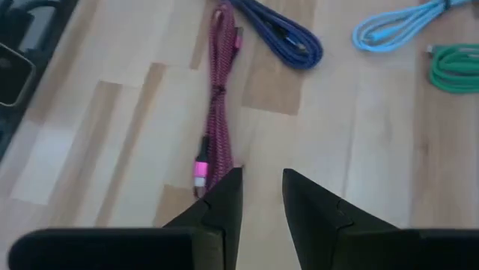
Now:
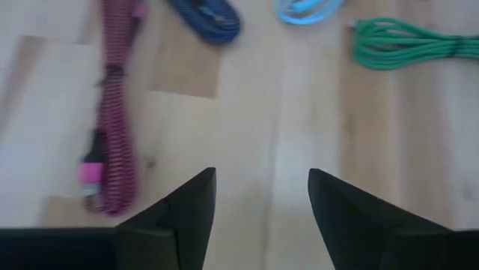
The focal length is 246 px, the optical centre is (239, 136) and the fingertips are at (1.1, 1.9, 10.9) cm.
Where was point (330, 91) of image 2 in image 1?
[404, 112]
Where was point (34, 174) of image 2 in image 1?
[157, 167]
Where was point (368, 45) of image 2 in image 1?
[446, 70]
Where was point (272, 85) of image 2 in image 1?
[347, 105]
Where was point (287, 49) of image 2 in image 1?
[362, 74]
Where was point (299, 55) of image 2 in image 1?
[374, 78]
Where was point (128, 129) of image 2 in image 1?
[228, 136]
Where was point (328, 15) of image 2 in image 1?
[404, 42]
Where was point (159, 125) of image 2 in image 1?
[249, 135]
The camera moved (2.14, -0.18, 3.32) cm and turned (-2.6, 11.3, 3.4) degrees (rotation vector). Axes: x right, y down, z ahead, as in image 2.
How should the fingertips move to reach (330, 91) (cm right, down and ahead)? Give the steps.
Same point in image 1: (404, 112)
Lens distortion: small, but there's too little parallax to triangulate reliably
Depth: about 17.3 cm
Right of the camera = (x - centre x) * depth / focal length = (330 - 239) * 17.3 / 246 = 6.4 cm
Down from the camera = (y - centre y) * depth / focal length = (91 - 136) * 17.3 / 246 = -3.2 cm
From the fingertips = (right, down, depth) - fingertips = (6.4, -3.2, 17.3) - (1.1, 1.9, 10.9) = (5.3, -5.1, 6.4) cm
Between the fingers? no
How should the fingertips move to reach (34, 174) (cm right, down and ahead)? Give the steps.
Same point in image 1: (157, 167)
Lens distortion: small
With the camera's turn undone = (157, 167) rotated by (2.6, -11.3, -3.4) degrees = (101, 165)
Parallax in x = 101 - 34 = 67 px
Pixels from centre = 101 - 239 = -138 px
Depth = (focal length * move right - pixels from centre * move ahead) / parallax = (246 * 2.14 - (-138) * 3.32) / 67 = (526.44 - (-458.16)) / 67 = 984.6 / 67 = 14.7 cm
Right of the camera: about -12.4 cm
Down from the camera: about 2.3 cm
From the fingertips = (right, down, depth) - fingertips = (-12.4, 2.3, 14.7) - (1.1, 1.9, 10.9) = (-13.5, 0.4, 3.8) cm
Between the fingers? no
